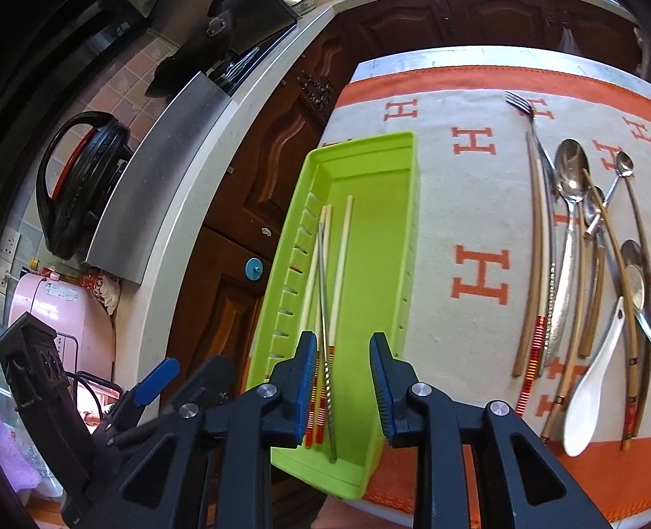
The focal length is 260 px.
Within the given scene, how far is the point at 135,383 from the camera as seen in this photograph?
0.745ft

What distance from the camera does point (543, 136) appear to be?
0.178 metres

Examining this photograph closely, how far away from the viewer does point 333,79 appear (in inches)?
23.01

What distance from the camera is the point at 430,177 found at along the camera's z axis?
0.234 m

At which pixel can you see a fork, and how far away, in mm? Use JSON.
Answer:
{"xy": [519, 104], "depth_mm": 201}

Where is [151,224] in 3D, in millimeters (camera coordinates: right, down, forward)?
(-242, -58, 300)

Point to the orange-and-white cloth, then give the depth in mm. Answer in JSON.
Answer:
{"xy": [479, 275], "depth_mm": 179}

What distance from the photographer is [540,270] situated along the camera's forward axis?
150mm

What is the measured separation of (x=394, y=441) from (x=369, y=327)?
14.9cm

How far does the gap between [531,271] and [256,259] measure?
0.384 meters

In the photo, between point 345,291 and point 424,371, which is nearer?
point 424,371

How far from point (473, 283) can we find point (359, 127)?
0.254 m

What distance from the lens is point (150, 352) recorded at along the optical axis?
24.9 cm

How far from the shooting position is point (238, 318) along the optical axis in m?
0.401

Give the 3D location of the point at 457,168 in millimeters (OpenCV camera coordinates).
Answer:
(129, -98, 221)

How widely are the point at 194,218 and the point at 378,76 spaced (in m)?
0.366

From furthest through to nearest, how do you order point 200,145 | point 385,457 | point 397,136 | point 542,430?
point 200,145, point 397,136, point 385,457, point 542,430

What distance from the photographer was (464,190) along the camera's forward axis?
21.0 centimetres

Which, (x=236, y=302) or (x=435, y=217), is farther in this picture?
(x=236, y=302)

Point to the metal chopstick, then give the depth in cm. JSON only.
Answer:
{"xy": [323, 309], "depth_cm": 23.5}

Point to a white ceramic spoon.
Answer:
(593,381)
